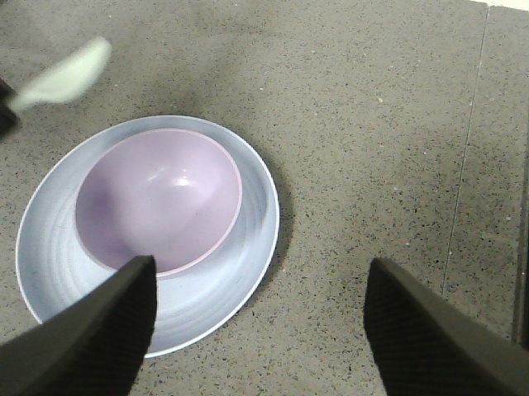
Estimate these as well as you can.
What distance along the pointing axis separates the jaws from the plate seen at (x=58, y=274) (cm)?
approximately 19.4cm
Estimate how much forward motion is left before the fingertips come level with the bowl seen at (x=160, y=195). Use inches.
approximately 9.8in
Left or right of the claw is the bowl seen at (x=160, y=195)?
left
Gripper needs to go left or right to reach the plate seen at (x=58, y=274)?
left
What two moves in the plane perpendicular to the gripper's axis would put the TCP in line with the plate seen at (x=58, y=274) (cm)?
left by 16.9cm, down by 12.1cm
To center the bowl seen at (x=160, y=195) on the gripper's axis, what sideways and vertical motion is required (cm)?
left by 9.3cm, down by 7.4cm
